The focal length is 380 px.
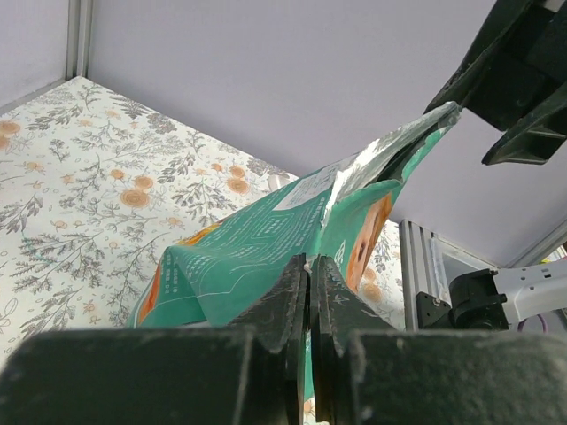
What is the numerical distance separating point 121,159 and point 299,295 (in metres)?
0.609

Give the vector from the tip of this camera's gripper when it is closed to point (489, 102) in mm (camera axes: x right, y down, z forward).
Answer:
(154, -109, 143)

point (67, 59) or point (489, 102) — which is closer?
point (489, 102)

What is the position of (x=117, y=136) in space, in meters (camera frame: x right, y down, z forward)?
(-0.282, -0.129, 0.679)

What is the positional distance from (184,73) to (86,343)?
2.557 ft

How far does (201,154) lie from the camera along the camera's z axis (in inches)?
28.74

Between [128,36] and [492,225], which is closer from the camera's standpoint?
[128,36]

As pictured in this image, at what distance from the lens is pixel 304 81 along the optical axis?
70.8 centimetres

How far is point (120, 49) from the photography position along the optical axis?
741mm

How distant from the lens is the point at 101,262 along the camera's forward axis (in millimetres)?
494

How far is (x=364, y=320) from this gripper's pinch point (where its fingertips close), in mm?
67

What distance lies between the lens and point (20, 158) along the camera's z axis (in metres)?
0.567

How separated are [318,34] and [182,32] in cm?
24.4

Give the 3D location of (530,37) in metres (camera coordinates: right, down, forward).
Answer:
(0.179, -0.128, 0.260)

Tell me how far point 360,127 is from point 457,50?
8.47 inches

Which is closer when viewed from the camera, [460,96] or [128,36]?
[460,96]

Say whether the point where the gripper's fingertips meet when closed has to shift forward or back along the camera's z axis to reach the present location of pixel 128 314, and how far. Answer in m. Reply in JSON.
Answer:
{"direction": "forward", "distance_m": 0.310}

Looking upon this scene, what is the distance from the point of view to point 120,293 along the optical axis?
47.4cm

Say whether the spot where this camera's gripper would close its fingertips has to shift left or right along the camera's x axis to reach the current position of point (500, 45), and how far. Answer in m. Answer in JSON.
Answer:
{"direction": "right", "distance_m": 0.145}

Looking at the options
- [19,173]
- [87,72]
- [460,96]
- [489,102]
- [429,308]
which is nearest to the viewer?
[460,96]

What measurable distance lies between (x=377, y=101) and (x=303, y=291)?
26.17 inches

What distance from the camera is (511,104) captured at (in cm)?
28.1

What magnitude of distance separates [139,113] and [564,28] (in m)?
0.690

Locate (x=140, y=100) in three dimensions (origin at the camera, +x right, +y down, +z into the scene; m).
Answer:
(-0.285, -0.225, 0.795)

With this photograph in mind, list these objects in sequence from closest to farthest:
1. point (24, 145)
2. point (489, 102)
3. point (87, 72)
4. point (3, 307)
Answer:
1. point (489, 102)
2. point (3, 307)
3. point (24, 145)
4. point (87, 72)

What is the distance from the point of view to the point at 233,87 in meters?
0.741

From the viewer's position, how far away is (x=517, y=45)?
26.6cm
